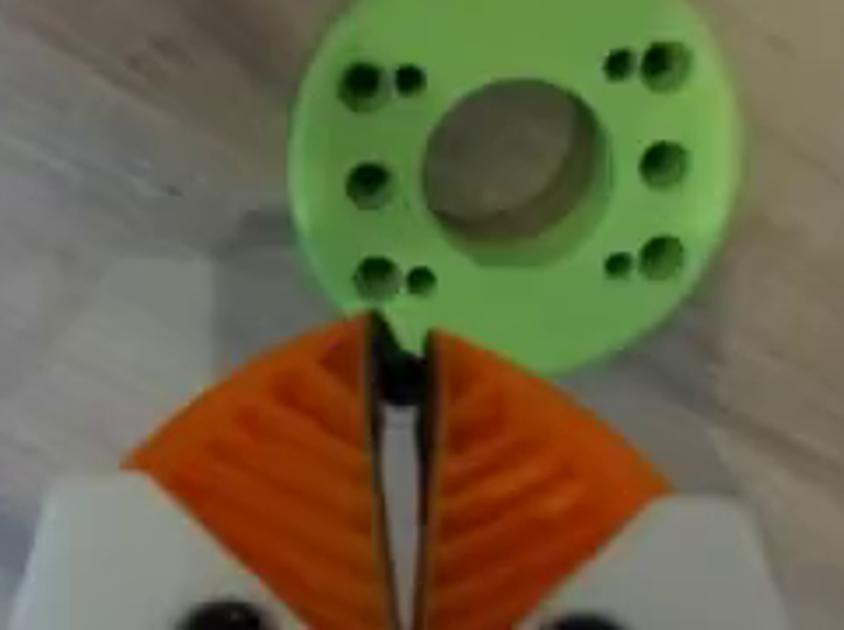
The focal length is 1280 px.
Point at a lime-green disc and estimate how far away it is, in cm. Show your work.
Pixel: (516, 8)
Opposite edges: (295, 108), (736, 187)
Apparent size = √((736 - 295)² + (187 - 108)²) = 448 px
Real size ≈ 8.8 cm
Depth = focal length · real size / apparent size = 1280 · 8.8 / 448 = 25.1 cm
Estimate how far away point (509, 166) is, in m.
0.27
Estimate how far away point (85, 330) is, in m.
0.28
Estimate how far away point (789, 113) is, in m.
0.27
